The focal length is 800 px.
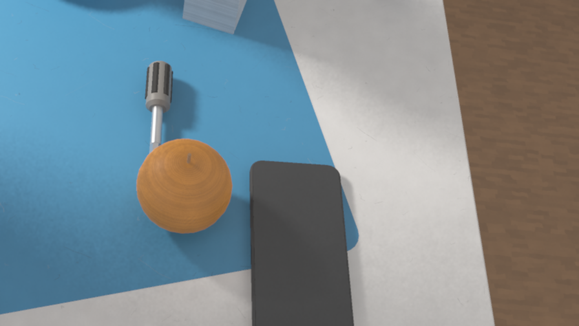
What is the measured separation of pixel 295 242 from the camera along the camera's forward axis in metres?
0.634

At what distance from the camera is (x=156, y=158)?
1.936 ft

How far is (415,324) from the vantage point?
62.3cm

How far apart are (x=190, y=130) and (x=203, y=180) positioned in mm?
111

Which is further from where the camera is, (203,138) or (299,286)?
(203,138)

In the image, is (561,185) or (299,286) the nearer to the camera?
(299,286)

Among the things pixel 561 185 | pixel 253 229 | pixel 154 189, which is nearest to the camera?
pixel 154 189

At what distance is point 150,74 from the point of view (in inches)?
27.04

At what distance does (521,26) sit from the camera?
1.941 meters

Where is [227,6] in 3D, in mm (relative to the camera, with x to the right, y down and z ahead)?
(-56, -143, 725)

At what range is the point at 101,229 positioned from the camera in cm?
61.7

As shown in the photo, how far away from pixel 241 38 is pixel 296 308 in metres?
0.277

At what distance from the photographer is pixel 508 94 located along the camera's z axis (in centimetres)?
180.6

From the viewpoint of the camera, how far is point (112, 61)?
70.8 cm

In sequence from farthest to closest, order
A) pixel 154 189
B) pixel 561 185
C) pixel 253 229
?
pixel 561 185 → pixel 253 229 → pixel 154 189

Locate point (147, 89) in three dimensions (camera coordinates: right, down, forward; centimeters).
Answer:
(-12.1, -6.3, 68.0)

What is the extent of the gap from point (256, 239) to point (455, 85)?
27.2cm

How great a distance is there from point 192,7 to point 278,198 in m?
0.209

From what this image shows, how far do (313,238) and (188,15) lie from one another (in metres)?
0.254

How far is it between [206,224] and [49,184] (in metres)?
0.134

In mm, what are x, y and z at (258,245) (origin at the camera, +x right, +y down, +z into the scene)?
(-24, 65, 626)

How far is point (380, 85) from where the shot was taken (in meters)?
0.754

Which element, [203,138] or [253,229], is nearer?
[253,229]
